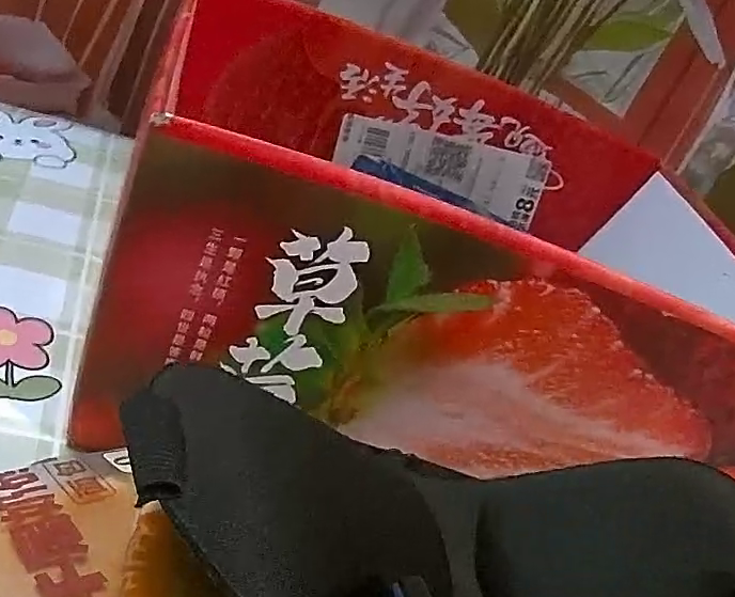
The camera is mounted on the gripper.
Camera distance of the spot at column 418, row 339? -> About 25.7 centimeters from the camera.
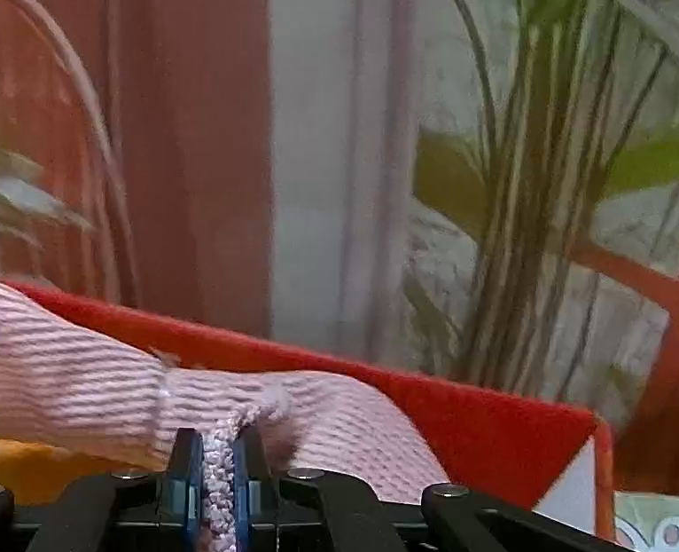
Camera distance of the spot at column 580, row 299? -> About 42.8 centimeters from the camera.
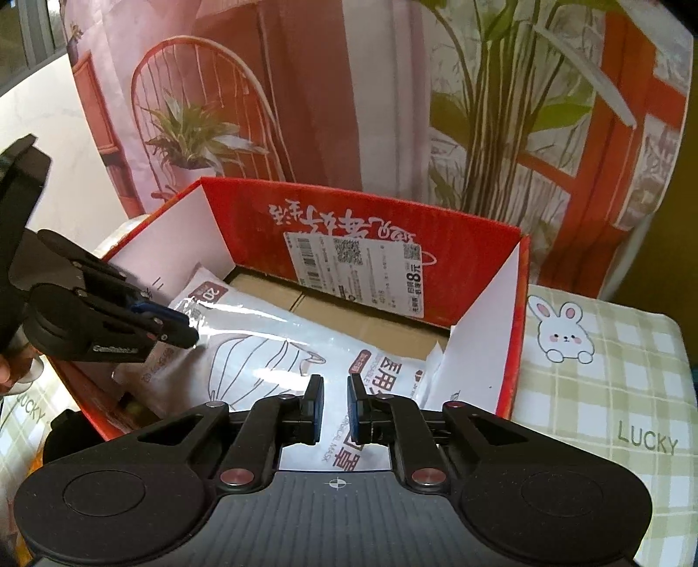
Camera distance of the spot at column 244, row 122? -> About 41.3 centimeters from the camera.
